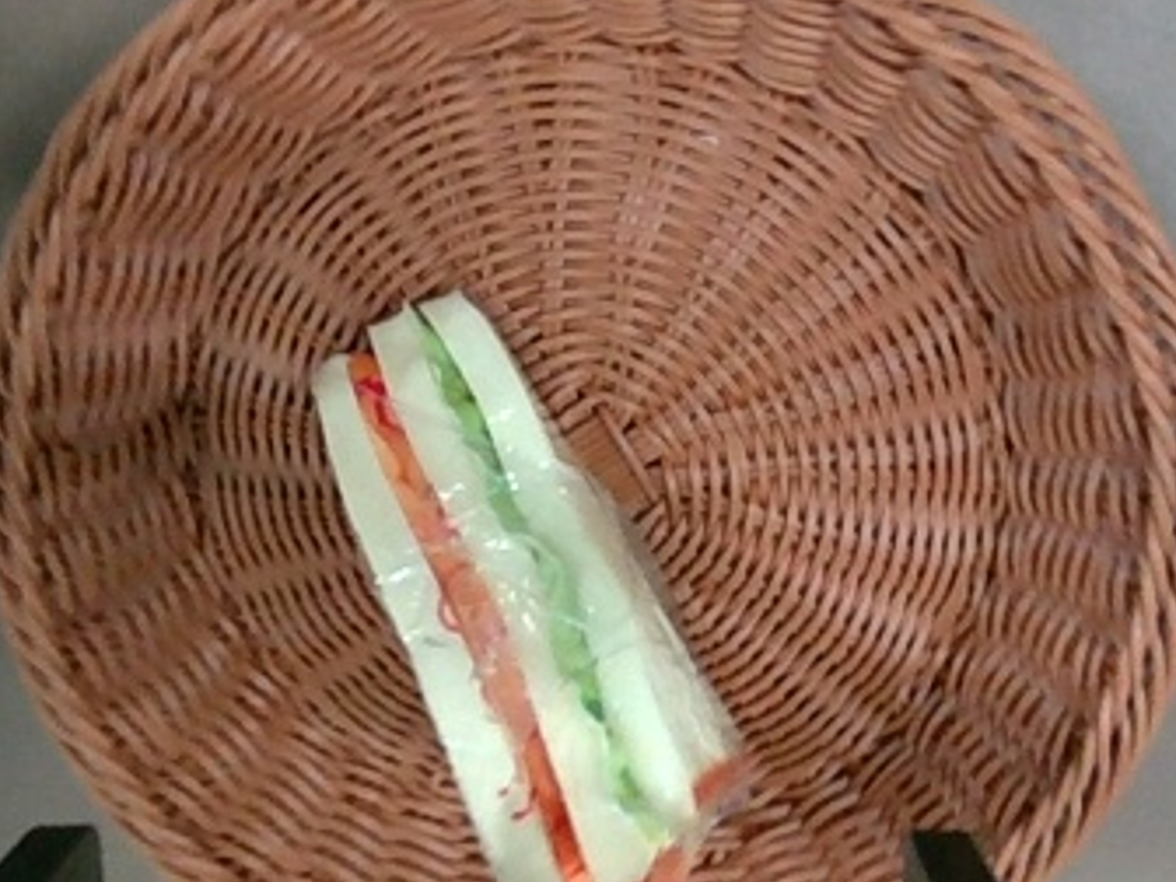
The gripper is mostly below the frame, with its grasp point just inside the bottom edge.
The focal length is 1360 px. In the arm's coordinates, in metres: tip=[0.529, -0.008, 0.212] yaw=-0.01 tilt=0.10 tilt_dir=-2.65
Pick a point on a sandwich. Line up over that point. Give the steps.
Sandwich: at (526, 603)
Going straight down, the gripper lands at: (620, 492)
Offset right in the picture ≈ -0.018 m
Offset up in the picture ≈ -0.015 m
Picture right, in the arm's axes = (cos(yaw), sin(yaw)) = (cos(-0.01), sin(-0.01)) = (1.000, -0.010)
Picture up, in the arm's axes = (-sin(yaw), cos(yaw)) = (0.010, 1.000)
Move = offset right * picture right + offset up * picture up = -0.018 * (1.000, -0.010) + (-0.015) * (0.010, 1.000) = (-0.018, -0.015) m
New position = tip + move = (0.529, -0.008) + (-0.018, -0.015) = (0.511, -0.023) m
Length of the move = sqrt((-0.018)^2 + (-0.015)^2) = 0.023 m
Lined up to begin with (within 0.02 m)? 0.023 >= 0.02, so no
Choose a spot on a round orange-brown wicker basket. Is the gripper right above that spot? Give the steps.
Round orange-brown wicker basket: at (957, 257)
Going straight down, the gripper lands at: (620, 492)
Offset right in the picture ≈ 0.082 m
Offset up in the picture ≈ 0.050 m
Picture right, in the arm's axes = (cos(yaw), sin(yaw)) = (cos(-0.01), sin(-0.01)) = (1.000, -0.010)
Picture up, in the arm's axes = (-sin(yaw), cos(yaw)) = (0.010, 1.000)
Move = offset right * picture right + offset up * picture up = 0.082 * (1.000, -0.010) + 0.050 * (0.010, 1.000) = (0.083, 0.049) m
New position = tip + move = (0.529, -0.008) + (0.083, 0.049) = (0.612, 0.041) m
Length of the move = sqrt(0.083^2 + 0.049^2) = 0.096 m
Lined up (within 0.02 m)? 0.096 >= 0.02, so no
